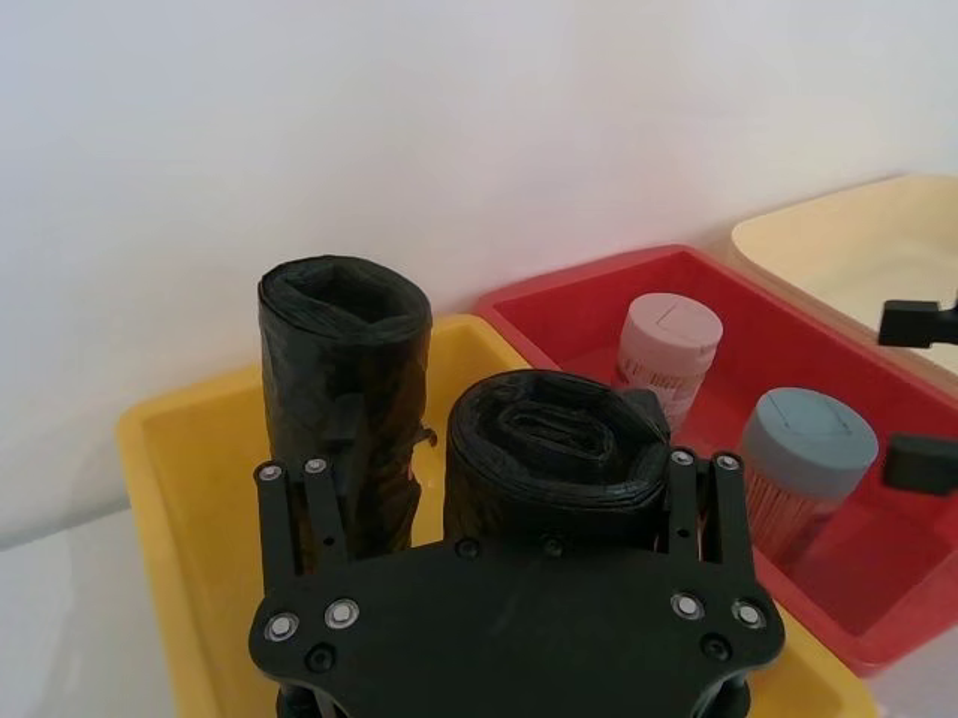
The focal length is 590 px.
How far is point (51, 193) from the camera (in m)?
0.20
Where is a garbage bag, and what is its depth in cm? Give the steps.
Location: (557, 425)
Opposite edges: (446, 450), (665, 471)
Apparent size = sqrt((665 - 446)^2 + (471 - 450)^2) = 220 px
Real size ≈ 5.3 cm
Distance from the camera = focal length * real size / apparent size = 590 * 5.3 / 220 = 14.2 cm
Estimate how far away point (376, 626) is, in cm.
10.8
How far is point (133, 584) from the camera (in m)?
0.26
